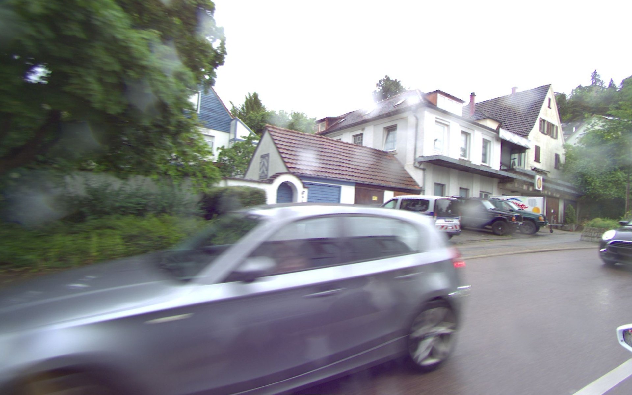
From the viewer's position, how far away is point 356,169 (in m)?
17.0

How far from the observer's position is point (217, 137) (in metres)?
24.1

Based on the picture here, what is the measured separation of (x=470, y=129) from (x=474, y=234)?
9.84 m

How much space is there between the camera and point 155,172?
10098 mm

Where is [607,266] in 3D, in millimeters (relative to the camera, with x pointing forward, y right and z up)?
(7442, 6638, -1467)

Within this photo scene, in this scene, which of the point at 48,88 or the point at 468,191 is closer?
the point at 48,88

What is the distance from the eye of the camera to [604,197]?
28.8 meters

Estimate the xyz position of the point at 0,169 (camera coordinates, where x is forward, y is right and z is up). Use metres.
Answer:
(7.59, -7.45, 0.70)

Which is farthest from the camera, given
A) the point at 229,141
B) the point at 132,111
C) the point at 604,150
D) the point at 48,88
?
the point at 229,141

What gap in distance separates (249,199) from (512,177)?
2047cm

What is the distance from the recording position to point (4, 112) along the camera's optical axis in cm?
553

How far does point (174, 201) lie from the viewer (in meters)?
10.0

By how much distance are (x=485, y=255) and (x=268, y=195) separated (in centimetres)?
767

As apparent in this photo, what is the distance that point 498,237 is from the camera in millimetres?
14138

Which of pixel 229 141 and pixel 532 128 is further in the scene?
pixel 532 128

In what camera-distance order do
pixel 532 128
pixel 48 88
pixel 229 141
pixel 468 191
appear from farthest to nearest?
1. pixel 532 128
2. pixel 468 191
3. pixel 229 141
4. pixel 48 88

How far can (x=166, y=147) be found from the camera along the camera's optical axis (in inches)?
419

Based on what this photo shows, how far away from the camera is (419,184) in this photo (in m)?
19.1

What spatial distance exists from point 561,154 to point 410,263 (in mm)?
39549

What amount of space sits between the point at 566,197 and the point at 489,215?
19.1m

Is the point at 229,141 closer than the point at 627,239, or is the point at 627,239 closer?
the point at 627,239

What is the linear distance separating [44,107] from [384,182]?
14.3 metres

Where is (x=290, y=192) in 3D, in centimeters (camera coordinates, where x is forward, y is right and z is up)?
(1417, -120, 31)
